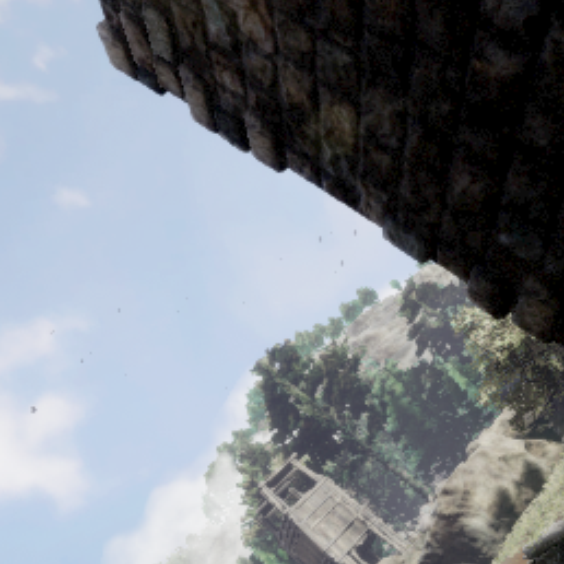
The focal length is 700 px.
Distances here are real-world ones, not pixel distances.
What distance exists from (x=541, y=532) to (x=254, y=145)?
45.1ft

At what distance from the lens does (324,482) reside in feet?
135

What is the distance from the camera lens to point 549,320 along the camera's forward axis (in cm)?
495

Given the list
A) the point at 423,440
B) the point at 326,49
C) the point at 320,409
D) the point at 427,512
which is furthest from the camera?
the point at 423,440

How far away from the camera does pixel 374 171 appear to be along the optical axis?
5.39 meters

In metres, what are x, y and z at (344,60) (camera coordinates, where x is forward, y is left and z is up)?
(4.77, -0.44, 1.56)

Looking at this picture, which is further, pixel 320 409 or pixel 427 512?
pixel 320 409

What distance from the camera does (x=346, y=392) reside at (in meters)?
47.1

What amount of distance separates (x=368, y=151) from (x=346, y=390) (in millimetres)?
42718

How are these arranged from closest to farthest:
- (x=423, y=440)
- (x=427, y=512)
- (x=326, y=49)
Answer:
(x=326, y=49), (x=427, y=512), (x=423, y=440)

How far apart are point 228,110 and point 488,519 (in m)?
26.1

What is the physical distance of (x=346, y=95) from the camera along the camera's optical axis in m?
5.02

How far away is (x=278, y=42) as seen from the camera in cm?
520

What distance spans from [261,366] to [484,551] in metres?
23.6

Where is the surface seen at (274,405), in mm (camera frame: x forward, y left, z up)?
(48540, 266, -8091)

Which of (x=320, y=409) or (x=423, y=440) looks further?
(x=423, y=440)

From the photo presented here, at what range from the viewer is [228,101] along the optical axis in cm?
633

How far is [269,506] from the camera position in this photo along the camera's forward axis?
42.8 meters

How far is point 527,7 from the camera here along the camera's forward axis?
340cm

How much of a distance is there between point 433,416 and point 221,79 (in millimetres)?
48191

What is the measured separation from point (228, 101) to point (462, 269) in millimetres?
2616

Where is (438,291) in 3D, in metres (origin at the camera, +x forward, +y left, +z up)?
(51.72, -11.82, -0.66)
